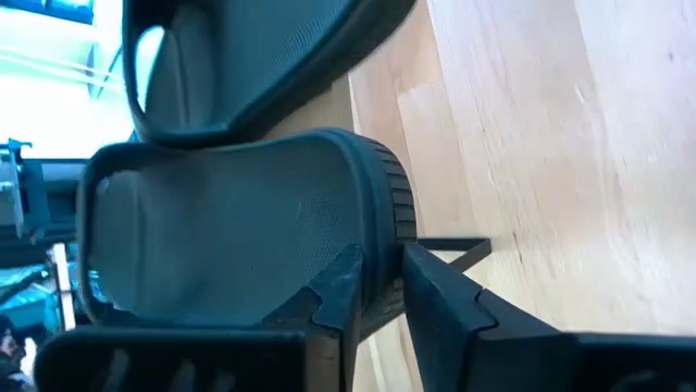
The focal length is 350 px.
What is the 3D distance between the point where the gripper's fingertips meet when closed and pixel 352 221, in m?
0.017

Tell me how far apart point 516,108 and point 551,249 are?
10.1cm

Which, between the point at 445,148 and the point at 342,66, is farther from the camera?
the point at 445,148

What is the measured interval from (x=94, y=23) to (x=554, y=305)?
5076 mm

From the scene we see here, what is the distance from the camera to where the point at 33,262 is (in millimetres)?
2744

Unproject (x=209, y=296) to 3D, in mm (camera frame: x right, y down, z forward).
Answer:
(-70, 47, 174)

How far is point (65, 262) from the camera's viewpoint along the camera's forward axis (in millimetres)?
2463

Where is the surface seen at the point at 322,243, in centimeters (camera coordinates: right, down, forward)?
(-1.0, 1.5, 12.8)

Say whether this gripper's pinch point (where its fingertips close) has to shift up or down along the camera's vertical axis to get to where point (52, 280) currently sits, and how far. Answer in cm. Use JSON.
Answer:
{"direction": "down", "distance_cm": 54.5}

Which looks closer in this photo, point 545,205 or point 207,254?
point 207,254

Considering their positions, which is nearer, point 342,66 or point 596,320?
point 342,66

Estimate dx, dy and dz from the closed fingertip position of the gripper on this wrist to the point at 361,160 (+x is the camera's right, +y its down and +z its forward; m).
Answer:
(-0.007, -0.032, 0.006)

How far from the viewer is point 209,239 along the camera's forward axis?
0.176m

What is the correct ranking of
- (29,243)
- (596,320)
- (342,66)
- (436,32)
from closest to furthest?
(342,66) < (596,320) < (436,32) < (29,243)

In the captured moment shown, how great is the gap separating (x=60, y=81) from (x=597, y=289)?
5117mm

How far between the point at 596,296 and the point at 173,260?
0.258 metres

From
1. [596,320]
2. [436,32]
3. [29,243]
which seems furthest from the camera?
[29,243]

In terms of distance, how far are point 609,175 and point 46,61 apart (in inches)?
202.44

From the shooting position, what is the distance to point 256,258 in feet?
0.502

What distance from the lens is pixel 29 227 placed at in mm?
2557

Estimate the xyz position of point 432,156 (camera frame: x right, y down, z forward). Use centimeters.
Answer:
(6.8, -3.7, 29.7)

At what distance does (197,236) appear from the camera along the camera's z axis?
0.182m

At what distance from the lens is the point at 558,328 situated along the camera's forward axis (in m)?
0.239

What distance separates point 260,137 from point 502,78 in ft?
0.598

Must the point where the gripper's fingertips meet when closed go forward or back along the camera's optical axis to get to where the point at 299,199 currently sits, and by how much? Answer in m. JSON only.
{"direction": "forward", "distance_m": 0.027}

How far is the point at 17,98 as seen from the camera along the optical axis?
3516 millimetres

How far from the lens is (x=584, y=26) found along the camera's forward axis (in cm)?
21.5
